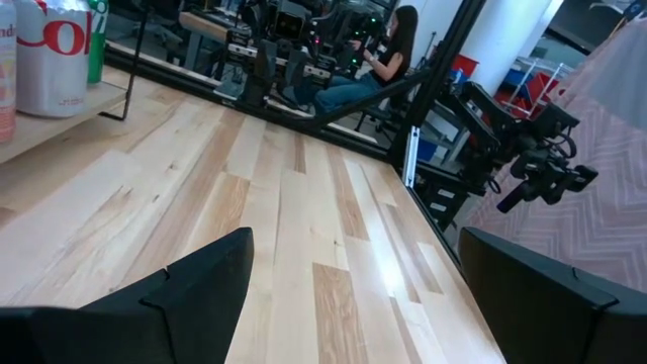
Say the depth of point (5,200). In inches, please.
Seen from the camera, point (5,200) lies at a depth of 10.9 inches.
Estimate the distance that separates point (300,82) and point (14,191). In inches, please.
The vector from point (300,82) to point (14,191) has a length of 15.9 inches.
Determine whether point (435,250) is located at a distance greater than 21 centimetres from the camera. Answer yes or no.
Yes.
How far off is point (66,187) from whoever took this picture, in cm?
In camera coordinates, point (66,187) has a depth of 31.8 centimetres.
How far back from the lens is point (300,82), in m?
From the lens, point (300,82) is about 0.564 metres away.
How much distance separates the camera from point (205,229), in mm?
In camera coordinates, point (205,229) has a depth of 345 millimetres.
